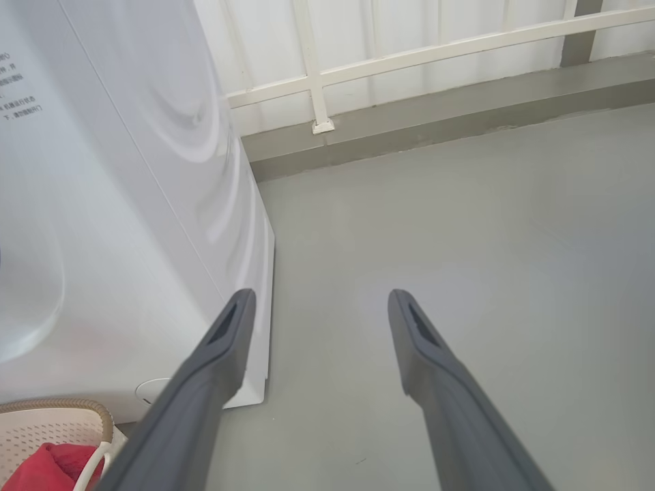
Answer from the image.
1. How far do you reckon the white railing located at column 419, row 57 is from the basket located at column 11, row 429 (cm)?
114.0cm
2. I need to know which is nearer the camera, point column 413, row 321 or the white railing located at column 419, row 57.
Point column 413, row 321
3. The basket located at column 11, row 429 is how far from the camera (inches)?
16.2in
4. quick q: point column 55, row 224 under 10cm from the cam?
No
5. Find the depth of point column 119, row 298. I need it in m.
0.304m
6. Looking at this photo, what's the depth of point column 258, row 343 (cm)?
47.8cm
